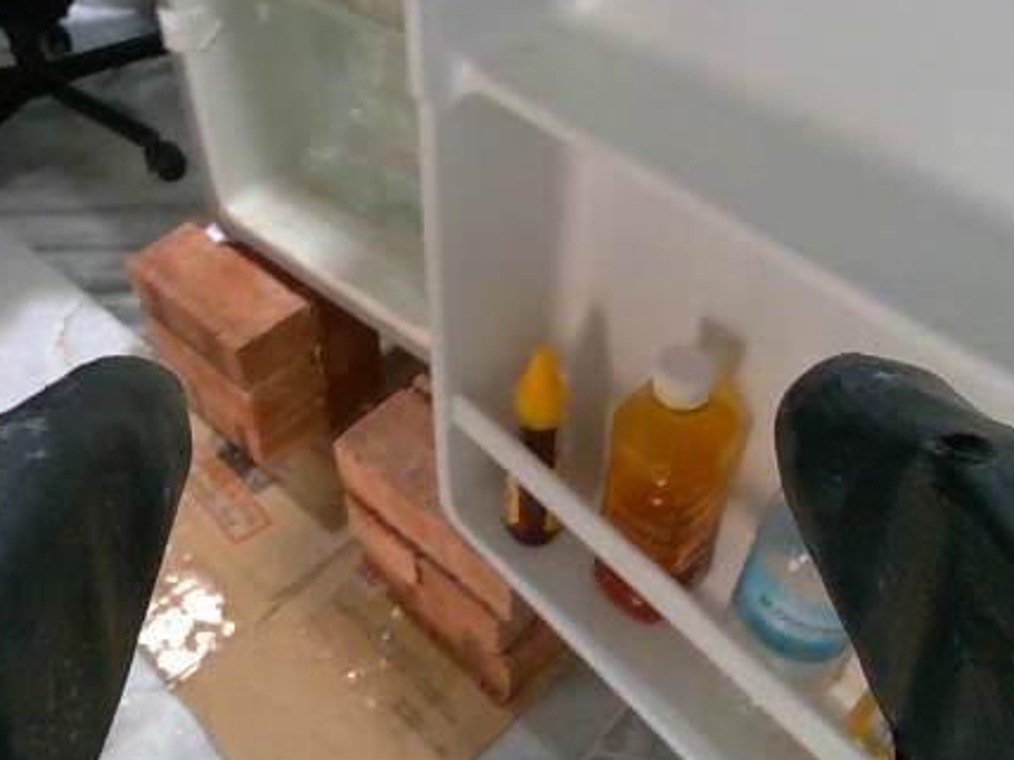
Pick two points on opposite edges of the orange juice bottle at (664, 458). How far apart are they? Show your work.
True span ~ 6.1 cm
Edges: (611, 444), (730, 477)
Apparent span = sqrt((730 - 611)**2 + (477 - 444)**2) = 123 px
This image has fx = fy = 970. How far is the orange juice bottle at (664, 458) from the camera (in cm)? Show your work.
Distance from the camera = focal length * true span / apparent span = 970 * 6.1 / 123 = 48.1 cm
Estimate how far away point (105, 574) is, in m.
0.078
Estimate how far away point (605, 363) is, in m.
0.558
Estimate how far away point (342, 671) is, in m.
0.872
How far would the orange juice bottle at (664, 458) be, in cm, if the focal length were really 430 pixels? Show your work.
Distance from the camera = focal length * true span / apparent span = 430 * 6.1 / 123 = 21.3 cm
